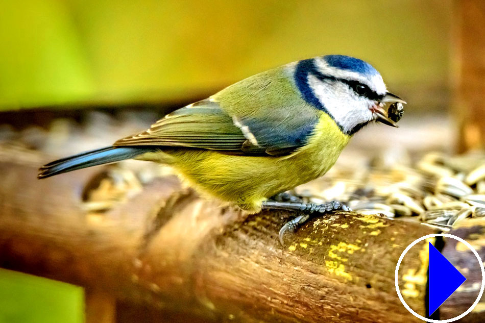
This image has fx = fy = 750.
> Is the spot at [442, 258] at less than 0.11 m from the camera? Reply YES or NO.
NO
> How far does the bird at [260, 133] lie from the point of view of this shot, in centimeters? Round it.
23 cm
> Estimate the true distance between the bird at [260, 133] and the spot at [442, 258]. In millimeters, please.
75 mm
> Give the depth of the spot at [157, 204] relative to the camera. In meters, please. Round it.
0.24 m
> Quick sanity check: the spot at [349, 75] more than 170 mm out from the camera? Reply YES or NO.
YES
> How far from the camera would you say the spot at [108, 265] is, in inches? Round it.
10 in
